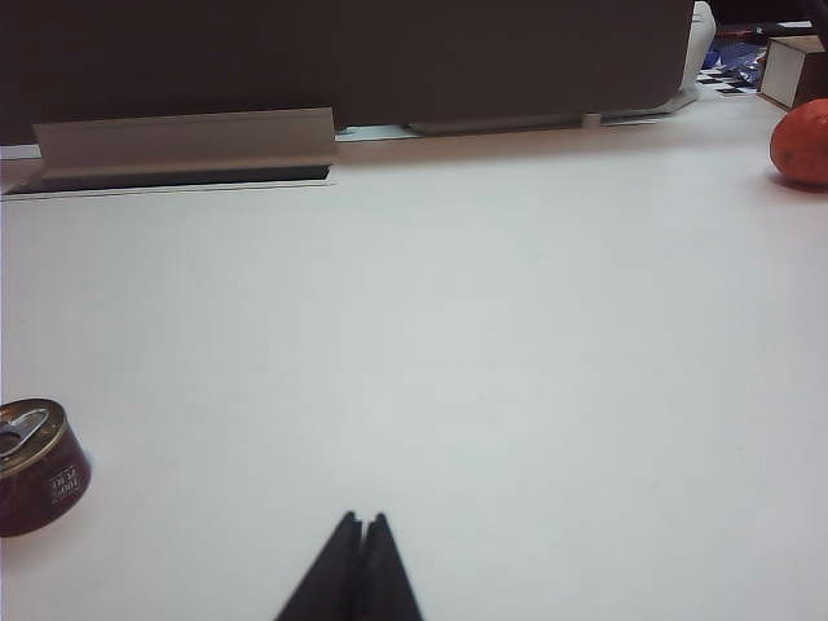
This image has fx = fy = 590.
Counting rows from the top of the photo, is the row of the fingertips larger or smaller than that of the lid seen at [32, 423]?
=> larger
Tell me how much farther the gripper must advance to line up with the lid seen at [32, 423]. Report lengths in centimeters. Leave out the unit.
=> 14.5
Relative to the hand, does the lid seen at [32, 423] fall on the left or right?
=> left
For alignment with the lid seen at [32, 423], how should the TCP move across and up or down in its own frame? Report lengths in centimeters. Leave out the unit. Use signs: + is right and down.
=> [-17.9, 11.2]
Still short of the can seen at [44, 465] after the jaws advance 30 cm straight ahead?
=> nope
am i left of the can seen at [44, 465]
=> nope
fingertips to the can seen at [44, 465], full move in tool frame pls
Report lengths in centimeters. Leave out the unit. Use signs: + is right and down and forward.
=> [-16.4, 11.8, 12.5]
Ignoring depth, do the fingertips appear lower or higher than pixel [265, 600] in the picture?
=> higher
